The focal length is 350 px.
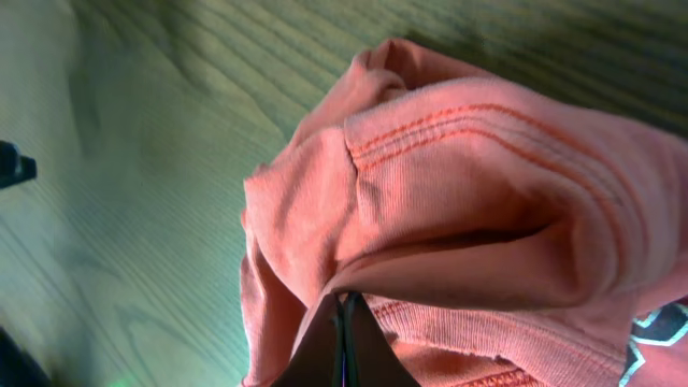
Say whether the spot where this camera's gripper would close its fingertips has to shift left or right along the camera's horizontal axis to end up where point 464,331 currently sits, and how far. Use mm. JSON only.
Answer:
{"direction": "right", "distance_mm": 40}

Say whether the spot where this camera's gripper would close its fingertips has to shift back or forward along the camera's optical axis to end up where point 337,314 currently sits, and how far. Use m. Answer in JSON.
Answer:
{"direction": "back", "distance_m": 0.017}

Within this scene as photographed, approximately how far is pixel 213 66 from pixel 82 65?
144 millimetres

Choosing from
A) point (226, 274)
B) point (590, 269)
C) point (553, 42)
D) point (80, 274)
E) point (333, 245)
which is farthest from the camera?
point (80, 274)

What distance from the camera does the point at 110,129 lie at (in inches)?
11.00

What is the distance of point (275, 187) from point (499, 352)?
94 millimetres

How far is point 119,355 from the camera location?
316 millimetres

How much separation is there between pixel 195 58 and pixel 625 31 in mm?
232

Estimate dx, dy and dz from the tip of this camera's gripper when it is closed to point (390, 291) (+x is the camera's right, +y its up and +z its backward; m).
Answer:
(0.014, 0.006, -0.005)

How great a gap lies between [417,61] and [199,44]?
0.492 feet

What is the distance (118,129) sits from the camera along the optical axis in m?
0.275

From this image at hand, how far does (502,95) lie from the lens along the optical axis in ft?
0.347

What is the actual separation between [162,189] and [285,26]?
15.2cm

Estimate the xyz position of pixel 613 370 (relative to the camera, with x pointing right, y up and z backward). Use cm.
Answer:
(8.2, -5.4, -10.4)

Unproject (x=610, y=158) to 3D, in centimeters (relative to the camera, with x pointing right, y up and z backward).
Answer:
(7.9, 1.0, -10.1)

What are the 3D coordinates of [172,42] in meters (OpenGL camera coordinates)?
(-0.116, 0.103, -0.239)

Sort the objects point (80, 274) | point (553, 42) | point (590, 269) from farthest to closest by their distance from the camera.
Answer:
point (80, 274), point (553, 42), point (590, 269)

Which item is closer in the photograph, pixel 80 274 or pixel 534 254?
pixel 534 254

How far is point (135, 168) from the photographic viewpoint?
0.272m

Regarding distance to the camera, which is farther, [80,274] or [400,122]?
[80,274]

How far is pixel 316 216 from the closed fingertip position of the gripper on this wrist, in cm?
4.2

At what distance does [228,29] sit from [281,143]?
0.080 metres

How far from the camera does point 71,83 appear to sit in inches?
11.57

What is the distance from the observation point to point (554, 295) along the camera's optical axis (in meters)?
0.099

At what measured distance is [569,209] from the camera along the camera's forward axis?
0.337ft

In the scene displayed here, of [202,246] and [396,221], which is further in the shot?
[202,246]

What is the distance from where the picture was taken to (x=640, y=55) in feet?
0.445
